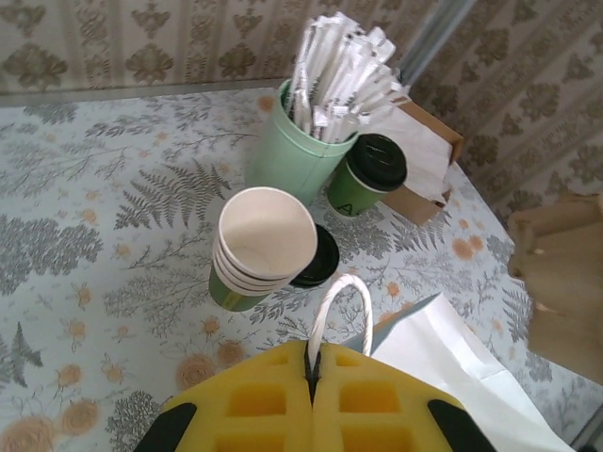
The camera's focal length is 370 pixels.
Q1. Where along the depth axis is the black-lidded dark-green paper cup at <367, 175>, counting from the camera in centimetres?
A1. 46.2 cm

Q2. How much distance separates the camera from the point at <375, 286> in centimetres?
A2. 52.3 cm

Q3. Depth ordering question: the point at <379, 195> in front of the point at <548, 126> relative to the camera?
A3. Yes

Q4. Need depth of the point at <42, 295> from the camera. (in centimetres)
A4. 37.0 cm

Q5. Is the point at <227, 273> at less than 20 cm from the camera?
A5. No

